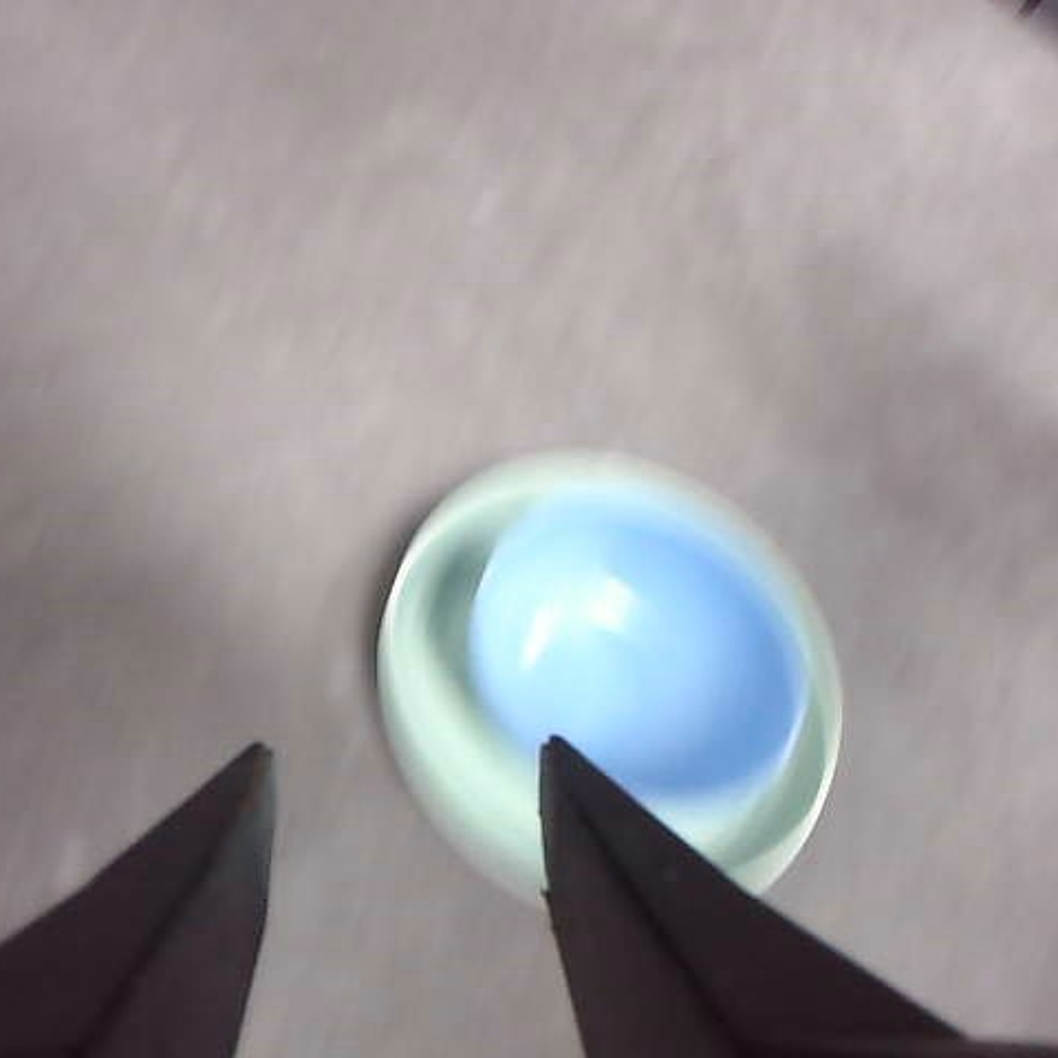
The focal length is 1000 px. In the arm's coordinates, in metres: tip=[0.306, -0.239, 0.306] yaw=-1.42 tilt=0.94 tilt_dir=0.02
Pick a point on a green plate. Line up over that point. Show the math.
Green plate: at (474, 783)
Where the gripper would land: (280, 1039)
Error right in the picture ≈ 0.070 m
Error up in the picture ≈ 0.090 m
Picture right, in the arm's axes = (cos(yaw), sin(yaw)) = (cos(-1.42), sin(-1.42)) = (0.150, -0.989)
Picture up, in the arm's axes = (-sin(yaw), cos(yaw)) = (0.989, 0.150)
Move = error right × picture right + error up × picture up = 0.070 × (0.150, -0.989) + 0.090 × (0.989, 0.150) = (0.100, -0.056) m
Target = tip + move = (0.306, -0.239) + (0.100, -0.056) = (0.406, -0.295) m
Length of the move = √(0.100² + (-0.056)²) = 0.115 m
Lined up before the move (within 0.02 m)? 0.115 ≥ 0.02, so no
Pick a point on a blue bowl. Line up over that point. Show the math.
Blue bowl: at (631, 638)
Where the gripper would land: (280, 1039)
Error right in the picture ≈ 0.145 m
Error up in the picture ≈ 0.160 m
Picture right, in the arm's axes = (cos(yaw), sin(yaw)) = (cos(-1.42), sin(-1.42)) = (0.150, -0.989)
Picture up, in the arm's axes = (-sin(yaw), cos(yaw)) = (0.989, 0.150)
Move = error right × picture right + error up × picture up = 0.145 × (0.150, -0.989) + 0.160 × (0.989, 0.150) = (0.180, -0.119) m
Target = tip + move = (0.306, -0.239) + (0.180, -0.119) = (0.486, -0.358) m
Length of the move = √(0.180² + (-0.119)²) = 0.216 m
Lined up before the move (within 0.02 m)? 0.216 ≥ 0.02, so no
